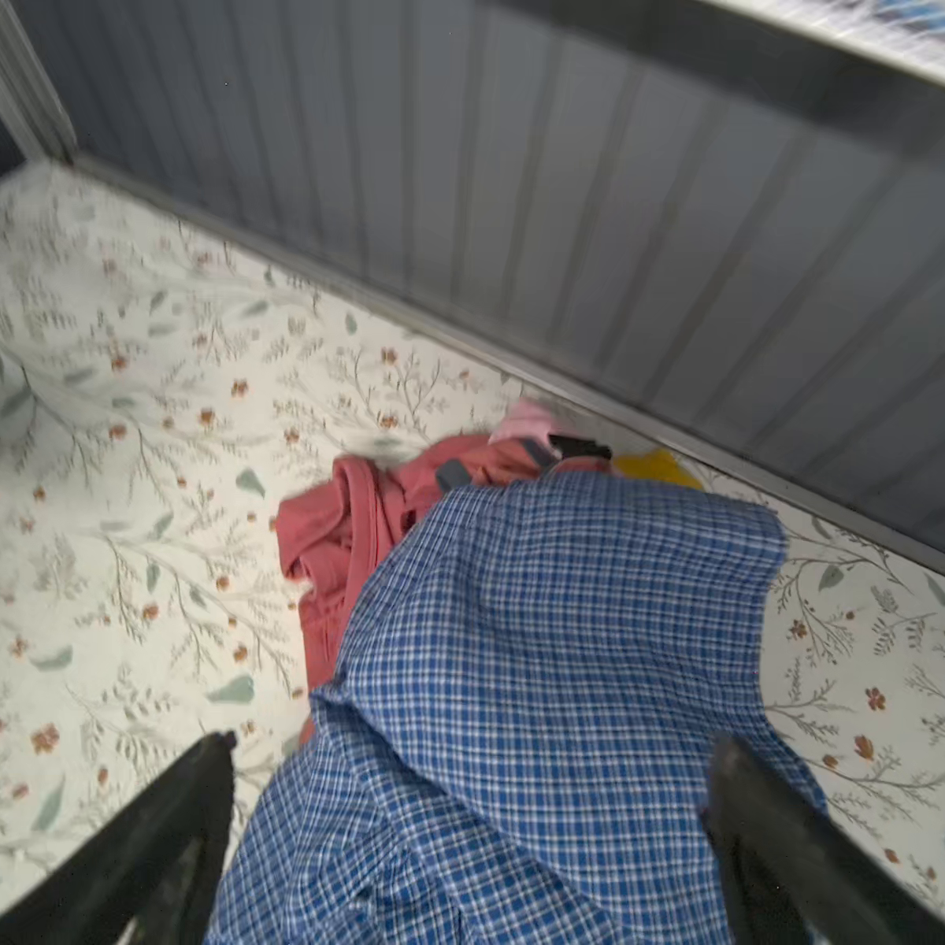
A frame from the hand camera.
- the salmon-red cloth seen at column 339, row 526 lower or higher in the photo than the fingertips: higher
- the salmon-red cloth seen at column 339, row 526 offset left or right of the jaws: 10.6 centimetres to the left
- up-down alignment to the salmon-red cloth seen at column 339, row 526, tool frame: 14.8 centimetres down
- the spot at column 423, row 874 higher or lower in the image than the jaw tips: lower
